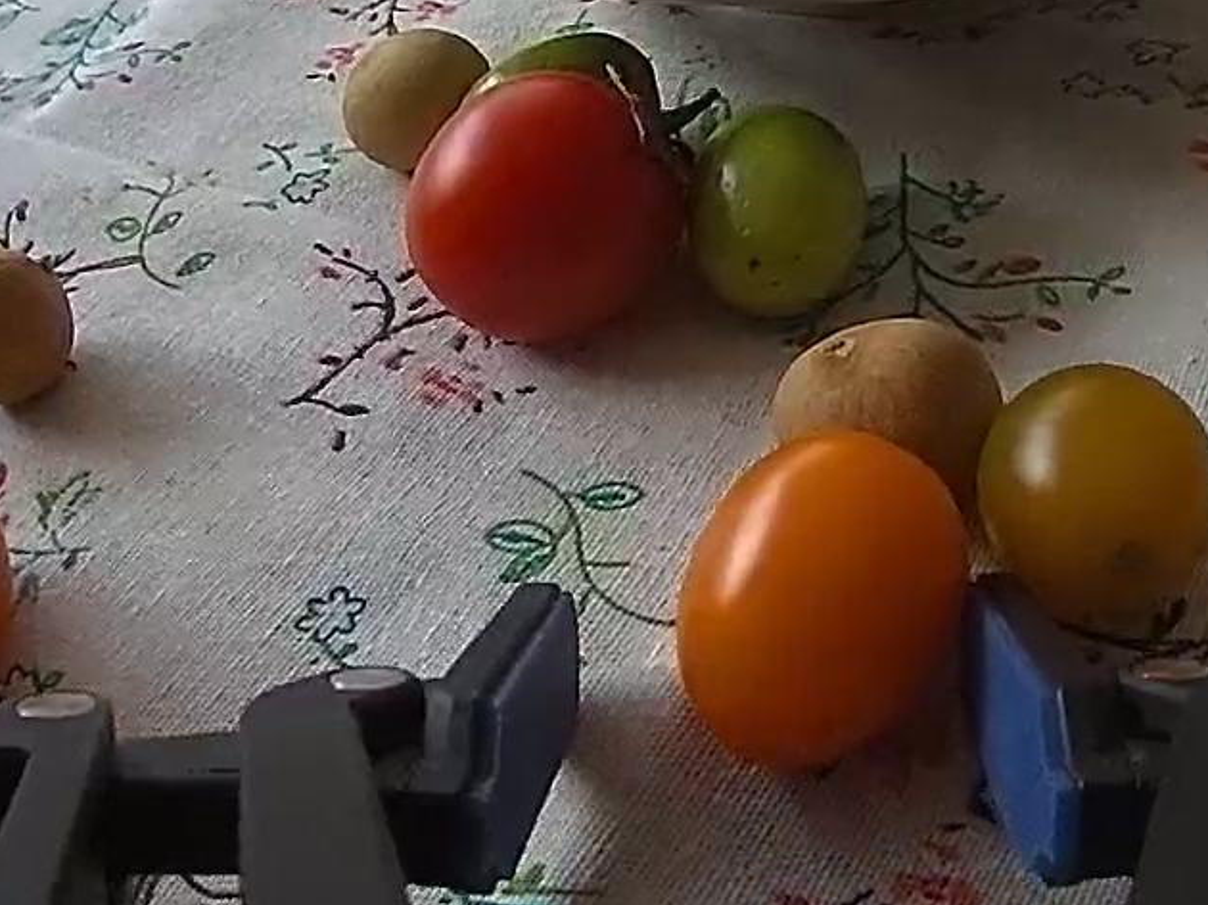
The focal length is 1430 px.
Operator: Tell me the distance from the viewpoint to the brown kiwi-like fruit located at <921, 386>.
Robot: 17.1 cm.
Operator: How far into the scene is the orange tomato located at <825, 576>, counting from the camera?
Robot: 14.4 cm.
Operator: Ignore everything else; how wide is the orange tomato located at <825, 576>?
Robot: 2.9 cm.
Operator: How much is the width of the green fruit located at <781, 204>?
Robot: 2.5 cm.
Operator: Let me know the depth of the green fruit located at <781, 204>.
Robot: 20.4 cm.
